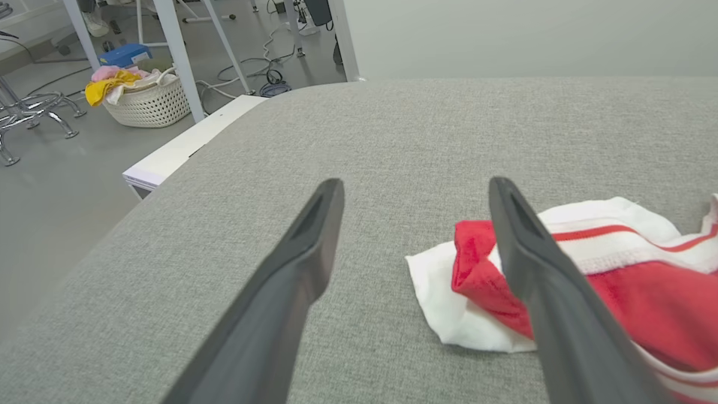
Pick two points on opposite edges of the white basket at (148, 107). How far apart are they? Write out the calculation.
Actual size ≈ 13.3 cm
Edge pixels: (140, 89), (158, 127)
Apparent size = √((158 − 140)² + (127 − 89)²) = 42 px
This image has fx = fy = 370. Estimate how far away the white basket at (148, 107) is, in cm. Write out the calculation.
Depth = focal length × actual size ÷ apparent size = 370 × 13.3 ÷ 42 = 117.2 cm
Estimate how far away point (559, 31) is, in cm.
56.6
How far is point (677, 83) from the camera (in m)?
0.337
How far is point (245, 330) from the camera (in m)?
0.062
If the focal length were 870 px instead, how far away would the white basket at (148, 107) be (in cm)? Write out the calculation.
Depth = focal length × actual size ÷ apparent size = 870 × 13.3 ÷ 42 = 275.5 cm
